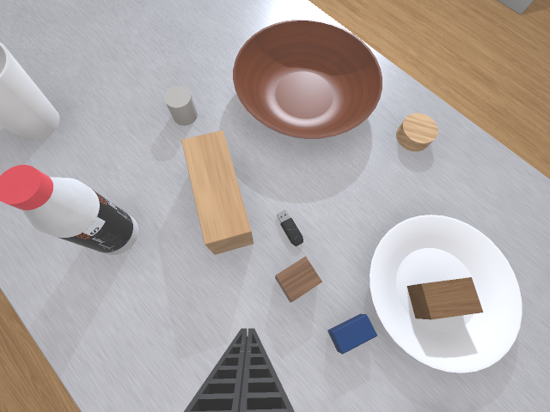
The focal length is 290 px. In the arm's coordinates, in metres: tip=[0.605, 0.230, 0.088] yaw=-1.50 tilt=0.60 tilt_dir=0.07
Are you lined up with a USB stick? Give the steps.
USB stick: at (290, 228)
Where the gripper would land, going straight down: (256, 321)
Offset right in the image: about 0.038 m
Offset up in the image: about 0.100 m
Image right, in the arm's axes = (cos(yaw), sin(yaw)) = (cos(-1.50), sin(-1.50)) = (0.071, -0.997)
Image up, in the arm's axes = (-sin(yaw), cos(yaw)) = (0.997, 0.071)
Move = offset right * image right + offset up * image up = 0.038 * (0.071, -0.997) + 0.100 * (0.997, 0.071) = (0.102, -0.031) m
Target = tip + move = (0.605, 0.230) + (0.102, -0.031) = (0.707, 0.199) m
Length of the move = sqrt(0.102^2 + (-0.031)^2) = 0.107 m
Lined up (within 0.02 m)? 0.107 >= 0.02, so no
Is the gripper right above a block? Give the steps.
Block: at (297, 279)
Where the gripper would land, going straight down: (256, 321)
Offset right in the image: about 0.043 m
Offset up in the image: about 0.040 m
Image right, in the arm's axes = (cos(yaw), sin(yaw)) = (cos(-1.50), sin(-1.50)) = (0.071, -0.997)
Image up, in the arm's axes = (-sin(yaw), cos(yaw)) = (0.997, 0.071)
Move = offset right * image right + offset up * image up = 0.043 * (0.071, -0.997) + 0.040 * (0.997, 0.071) = (0.043, -0.040) m
Target = tip + move = (0.605, 0.230) + (0.043, -0.040) = (0.648, 0.190) m
Length of the move = sqrt(0.043^2 + (-0.040)^2) = 0.059 m
Lined up (within 0.02 m)? 0.059 >= 0.02, so no
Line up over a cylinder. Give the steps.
Cylinder: at (180, 105)
Where the gripper would land, going straight down: (256, 321)
Offset right in the image: about -0.093 m
Offset up in the image: about 0.248 m
Image right, in the arm's axes = (cos(yaw), sin(yaw)) = (cos(-1.50), sin(-1.50)) = (0.071, -0.997)
Image up, in the arm's axes = (-sin(yaw), cos(yaw)) = (0.997, 0.071)
Move = offset right * image right + offset up * image up = -0.093 * (0.071, -0.997) + 0.248 * (0.997, 0.071) = (0.241, 0.110) m
Target = tip + move = (0.605, 0.230) + (0.241, 0.110) = (0.846, 0.340) m
Length of the move = sqrt(0.241^2 + 0.110^2) = 0.265 m
Lined up already (within 0.02 m)? 0.265 >= 0.02, so no
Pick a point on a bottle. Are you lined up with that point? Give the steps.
Bottle: at (68, 209)
Where the gripper would land, going straight down: (256, 321)
Offset right in the image: about -0.145 m
Offset up in the image: about 0.087 m
Image right, in the arm's axes = (cos(yaw), sin(yaw)) = (cos(-1.50), sin(-1.50)) = (0.071, -0.997)
Image up, in the arm's axes = (-sin(yaw), cos(yaw)) = (0.997, 0.071)
Move = offset right * image right + offset up * image up = -0.145 * (0.071, -0.997) + 0.087 * (0.997, 0.071) = (0.076, 0.151) m
Target = tip + move = (0.605, 0.230) + (0.076, 0.151) = (0.681, 0.381) m
Length of the move = sqrt(0.076^2 + 0.151^2) = 0.169 m
Lined up (within 0.02 m)? 0.169 >= 0.02, so no
